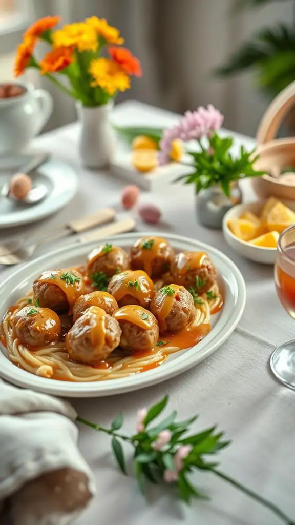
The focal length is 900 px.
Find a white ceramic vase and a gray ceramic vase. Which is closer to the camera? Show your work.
White ceramic vase: at (96, 135), depth ≈ 124.6 cm
Gray ceramic vase: at (215, 204), depth ≈ 108.9 cm
Compare the depths: 108.9 < 124.6
Answer: gray ceramic vase
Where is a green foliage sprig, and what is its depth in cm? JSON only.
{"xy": [219, 166], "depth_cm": 107.3}
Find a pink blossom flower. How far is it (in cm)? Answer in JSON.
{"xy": [190, 128], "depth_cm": 109.6}
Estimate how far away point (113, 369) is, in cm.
85.4
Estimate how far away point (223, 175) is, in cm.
107.3
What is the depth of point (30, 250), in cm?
105.0
